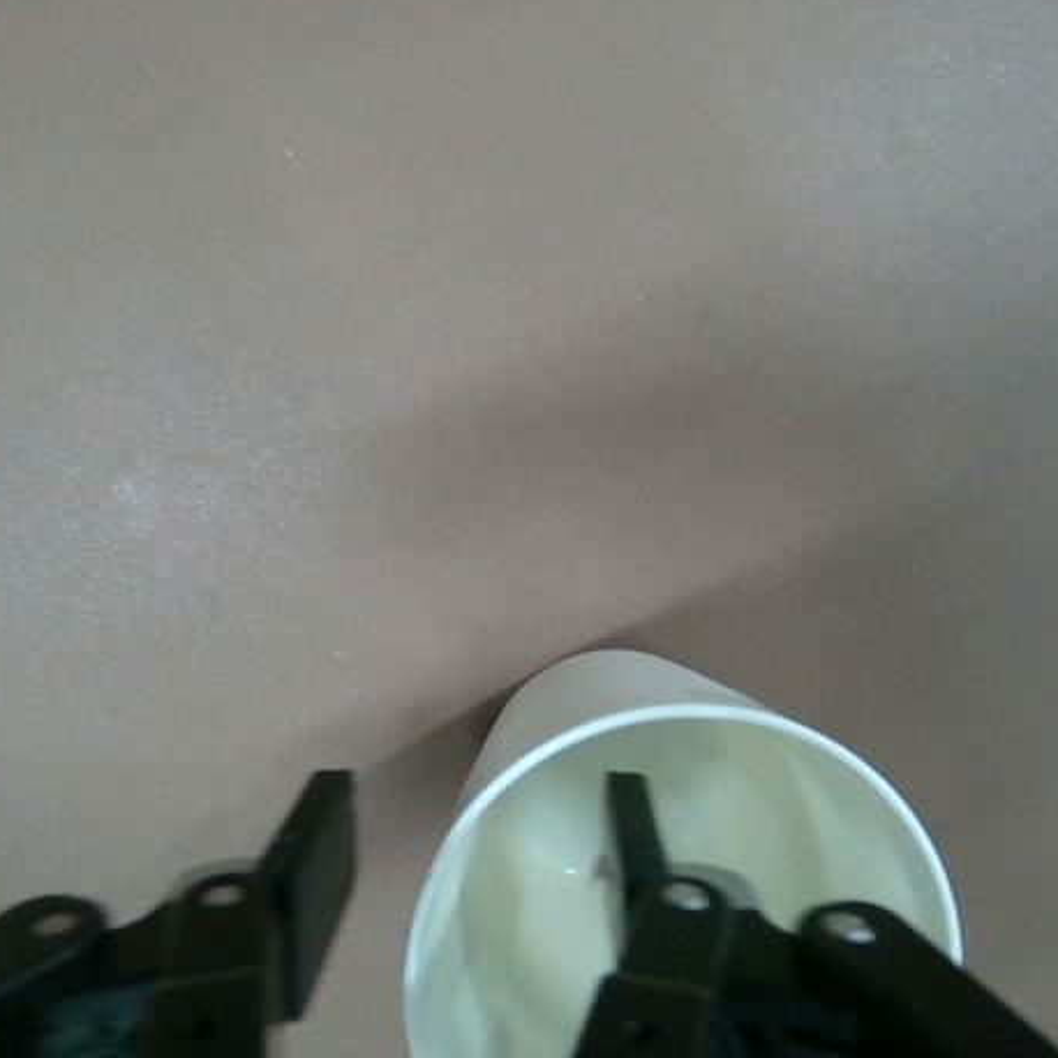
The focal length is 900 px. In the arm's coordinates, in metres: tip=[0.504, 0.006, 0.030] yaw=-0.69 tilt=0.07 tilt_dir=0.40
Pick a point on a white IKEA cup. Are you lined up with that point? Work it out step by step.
White IKEA cup: at (763, 798)
Going straight down, the gripper lands at: (475, 852)
Error right in the image ≈ 0.059 m
Error up in the image ≈ 0.001 m
Image right, in the arm's axes = (cos(yaw), sin(yaw)) = (cos(-0.69), sin(-0.69)) = (0.771, -0.637)
Image up, in the arm's axes = (-sin(yaw), cos(yaw)) = (0.637, 0.771)
Move = error right × image right + error up × image up = 0.059 × (0.771, -0.637) + 0.001 × (0.637, 0.771) = (0.046, -0.037) m
New position = tip + move = (0.504, 0.006) + (0.046, -0.037) = (0.550, -0.031) m
Length of the move = √(0.046² + (-0.037)²) = 0.059 m
Lined up (within 0.02 m)? 0.059 ≥ 0.02, so no
